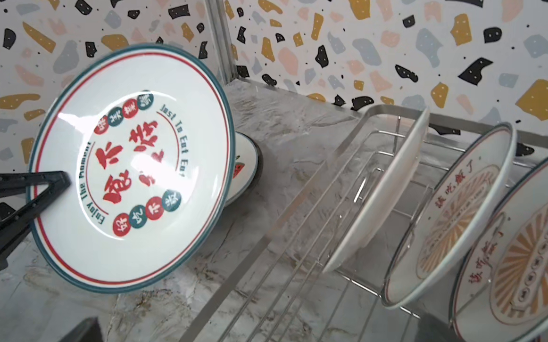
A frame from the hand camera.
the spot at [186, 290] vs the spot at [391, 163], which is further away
The spot at [186, 290]
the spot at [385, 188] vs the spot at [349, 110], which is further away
The spot at [349, 110]
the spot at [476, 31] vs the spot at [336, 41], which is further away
The spot at [336, 41]
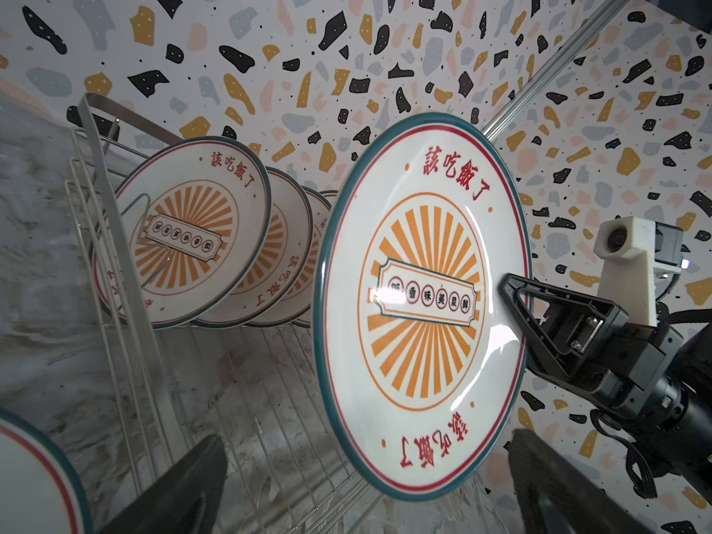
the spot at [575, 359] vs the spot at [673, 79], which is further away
The spot at [673, 79]
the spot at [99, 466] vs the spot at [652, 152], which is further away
The spot at [652, 152]
